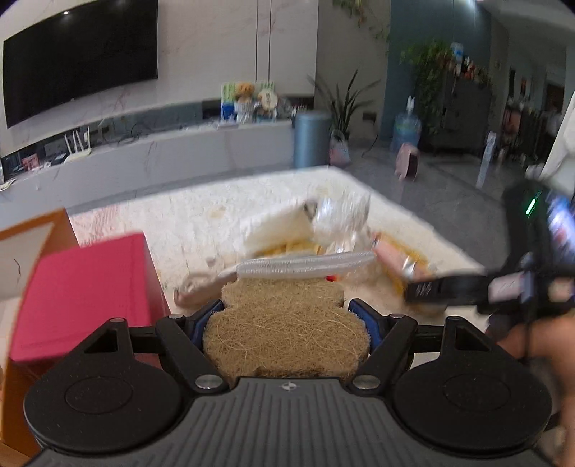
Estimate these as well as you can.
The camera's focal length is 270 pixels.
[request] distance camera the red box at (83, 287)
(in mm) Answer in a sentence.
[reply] The red box at (83, 287) has a depth from the camera of 152 millimeters.
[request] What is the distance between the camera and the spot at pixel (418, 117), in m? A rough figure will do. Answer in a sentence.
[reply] The estimated depth of the spot at pixel (418, 117) from the camera is 2.27 meters.
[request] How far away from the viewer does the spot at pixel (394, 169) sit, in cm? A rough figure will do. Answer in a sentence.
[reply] From the lens, the spot at pixel (394, 169) is about 193 centimeters away.
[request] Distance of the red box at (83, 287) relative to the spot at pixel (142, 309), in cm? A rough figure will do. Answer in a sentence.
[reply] The distance from the spot at pixel (142, 309) to the red box at (83, 287) is 6 centimeters.
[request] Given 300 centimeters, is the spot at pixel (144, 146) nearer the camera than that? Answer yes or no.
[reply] Yes
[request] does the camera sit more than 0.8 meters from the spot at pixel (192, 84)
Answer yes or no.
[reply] Yes
